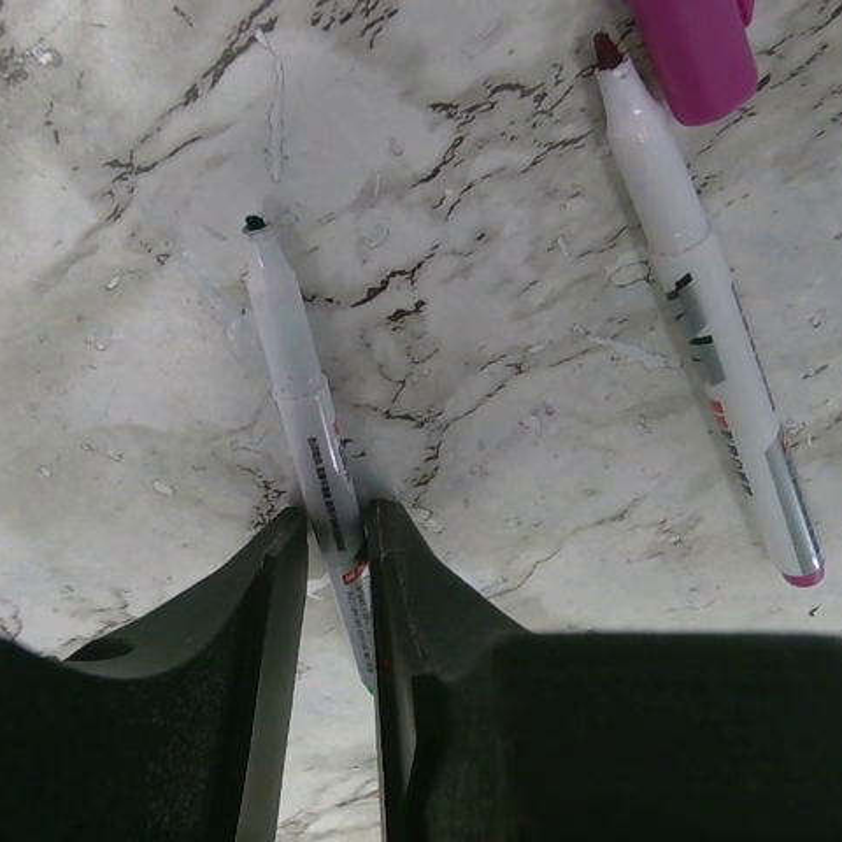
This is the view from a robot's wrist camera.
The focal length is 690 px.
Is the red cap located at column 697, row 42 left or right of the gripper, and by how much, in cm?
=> 4.8 cm right, more or less.
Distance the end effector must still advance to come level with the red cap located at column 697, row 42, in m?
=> 0.009 m along the approach axis.
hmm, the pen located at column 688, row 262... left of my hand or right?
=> Should be right.
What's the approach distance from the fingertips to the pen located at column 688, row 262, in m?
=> That'd be 0.008 m.
